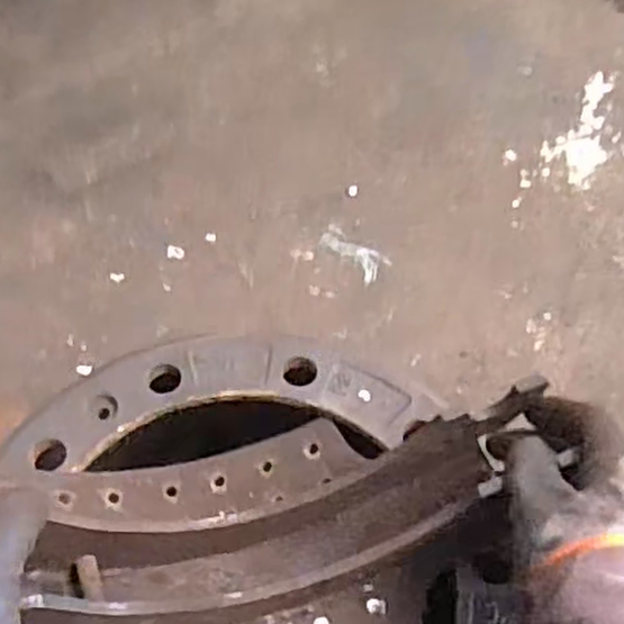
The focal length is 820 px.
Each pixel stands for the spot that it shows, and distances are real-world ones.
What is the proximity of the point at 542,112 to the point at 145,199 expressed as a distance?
0.566 meters

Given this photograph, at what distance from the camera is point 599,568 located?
1.379ft

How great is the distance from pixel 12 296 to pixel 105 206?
6.88 inches

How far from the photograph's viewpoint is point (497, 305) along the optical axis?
0.992m

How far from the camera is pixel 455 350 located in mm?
953

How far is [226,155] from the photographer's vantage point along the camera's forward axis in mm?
1139

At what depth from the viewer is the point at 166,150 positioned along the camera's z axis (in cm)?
113.6

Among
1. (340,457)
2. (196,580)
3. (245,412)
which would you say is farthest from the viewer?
(245,412)

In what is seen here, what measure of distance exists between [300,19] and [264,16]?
0.057 m

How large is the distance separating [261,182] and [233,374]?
1.755ft

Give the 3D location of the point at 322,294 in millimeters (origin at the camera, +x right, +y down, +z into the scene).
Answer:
(11, -20, 1007)

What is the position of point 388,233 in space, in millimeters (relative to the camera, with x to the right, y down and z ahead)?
(95, -97, 1067)

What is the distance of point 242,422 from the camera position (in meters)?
0.752

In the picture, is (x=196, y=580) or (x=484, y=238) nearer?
(x=196, y=580)

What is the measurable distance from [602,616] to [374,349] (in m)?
0.570

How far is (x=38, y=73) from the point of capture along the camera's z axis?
47.92 inches

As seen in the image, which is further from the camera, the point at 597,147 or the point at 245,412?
the point at 597,147

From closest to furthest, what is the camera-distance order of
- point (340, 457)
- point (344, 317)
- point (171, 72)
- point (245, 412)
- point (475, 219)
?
point (340, 457) → point (245, 412) → point (344, 317) → point (475, 219) → point (171, 72)

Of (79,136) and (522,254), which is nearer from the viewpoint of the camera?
(522,254)

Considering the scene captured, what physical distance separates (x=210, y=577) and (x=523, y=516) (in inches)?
8.60

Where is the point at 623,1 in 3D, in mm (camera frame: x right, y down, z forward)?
(474, -471, 1367)

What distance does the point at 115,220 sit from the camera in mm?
1056

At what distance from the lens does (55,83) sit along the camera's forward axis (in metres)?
1.204
